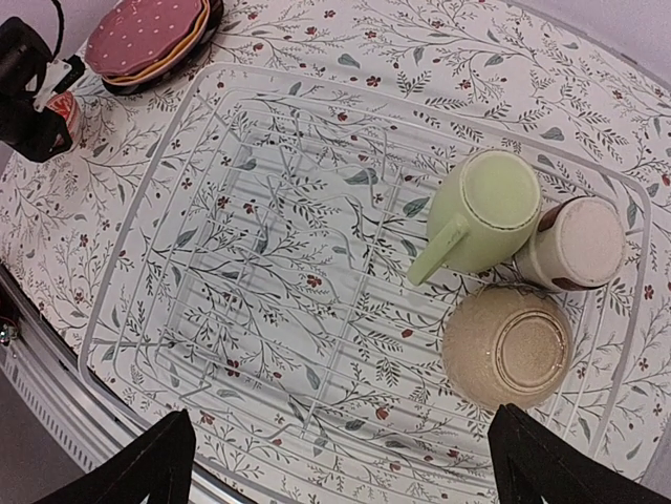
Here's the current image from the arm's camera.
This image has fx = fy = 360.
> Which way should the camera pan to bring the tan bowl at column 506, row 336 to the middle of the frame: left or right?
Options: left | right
right
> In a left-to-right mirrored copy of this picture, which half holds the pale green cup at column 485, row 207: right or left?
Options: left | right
left
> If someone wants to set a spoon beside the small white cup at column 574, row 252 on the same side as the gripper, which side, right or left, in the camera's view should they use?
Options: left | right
left
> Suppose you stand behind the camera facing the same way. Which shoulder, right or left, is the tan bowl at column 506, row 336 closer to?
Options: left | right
right
